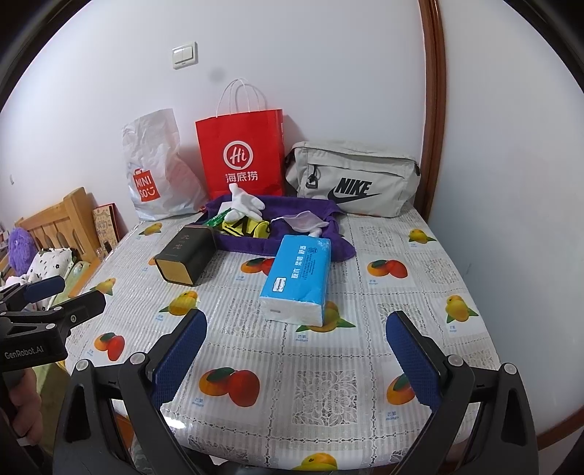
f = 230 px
**Pushing the grey Nike pouch seen at (352,180) over toward the white glove seen at (244,203): left or right, camera view?
(a) right
(b) left**
b

**If one arm comes in from the left edge of the photo and another from the right, which arm is farther from the dark tin seen at (187,254), right or left?
(a) right
(b) left**
a

**If each half of the frame held a separate inventory, which half's inventory, right or left, would be missing the white Miniso bag seen at (157,171)?
(a) left
(b) right**
b

**To keep the white Miniso bag seen at (157,171) in view, which half of the photo should you cover, the left or right?
(a) left
(b) right**
b

